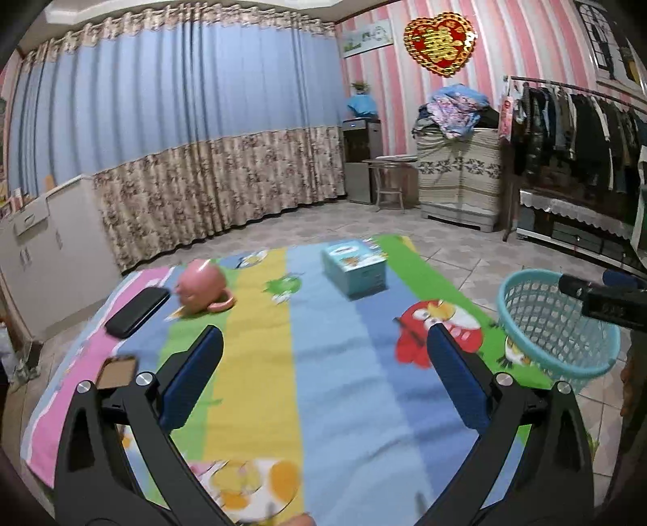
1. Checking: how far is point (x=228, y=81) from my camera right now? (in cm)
185.6 cm
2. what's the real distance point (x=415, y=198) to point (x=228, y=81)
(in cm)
226.7 cm
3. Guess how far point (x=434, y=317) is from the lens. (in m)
0.301 m
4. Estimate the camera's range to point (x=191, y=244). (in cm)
218.6 cm
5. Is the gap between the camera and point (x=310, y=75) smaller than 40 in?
no
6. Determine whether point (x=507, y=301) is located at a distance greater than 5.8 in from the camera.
yes
